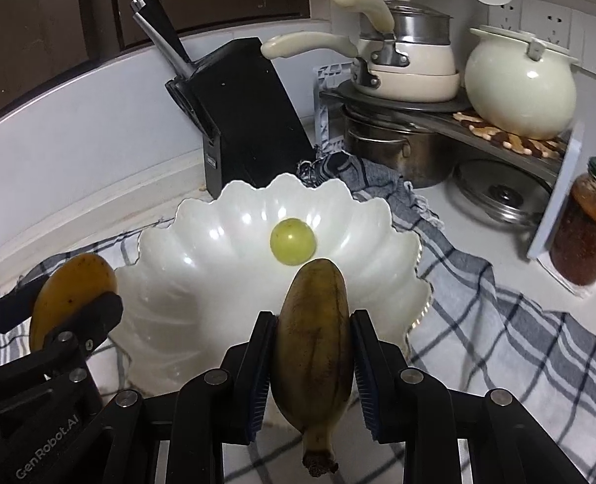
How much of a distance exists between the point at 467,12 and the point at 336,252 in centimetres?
47.3

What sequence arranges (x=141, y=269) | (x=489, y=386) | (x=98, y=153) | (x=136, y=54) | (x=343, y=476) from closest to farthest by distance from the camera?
(x=343, y=476) < (x=489, y=386) < (x=141, y=269) < (x=136, y=54) < (x=98, y=153)

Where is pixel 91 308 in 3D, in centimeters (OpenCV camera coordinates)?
(-9.9, 3.2, 11.8)

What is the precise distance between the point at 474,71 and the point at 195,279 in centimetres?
42.6

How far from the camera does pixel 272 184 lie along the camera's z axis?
1.185 feet

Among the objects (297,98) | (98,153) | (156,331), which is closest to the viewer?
(156,331)

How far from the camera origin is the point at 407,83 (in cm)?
35.2

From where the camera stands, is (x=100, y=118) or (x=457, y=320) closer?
(x=457, y=320)

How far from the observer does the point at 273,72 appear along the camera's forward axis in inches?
13.83

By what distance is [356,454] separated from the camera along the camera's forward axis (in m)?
0.186

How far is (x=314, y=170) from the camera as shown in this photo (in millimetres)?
449

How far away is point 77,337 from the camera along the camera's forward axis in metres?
0.101

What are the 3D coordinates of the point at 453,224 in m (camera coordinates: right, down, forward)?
(0.213, -0.023, 0.378)

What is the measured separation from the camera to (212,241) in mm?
351

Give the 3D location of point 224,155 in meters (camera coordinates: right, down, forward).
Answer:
(-0.098, -0.115, 0.385)

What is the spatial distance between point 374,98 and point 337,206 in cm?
18.5

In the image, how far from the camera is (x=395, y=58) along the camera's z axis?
1.118 ft

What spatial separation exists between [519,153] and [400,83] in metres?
0.185

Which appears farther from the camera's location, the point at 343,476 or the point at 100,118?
the point at 100,118

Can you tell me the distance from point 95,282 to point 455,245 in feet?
1.218

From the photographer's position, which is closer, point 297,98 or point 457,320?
point 457,320

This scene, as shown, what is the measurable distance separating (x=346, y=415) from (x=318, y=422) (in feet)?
0.527

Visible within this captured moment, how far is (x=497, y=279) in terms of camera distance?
0.977ft
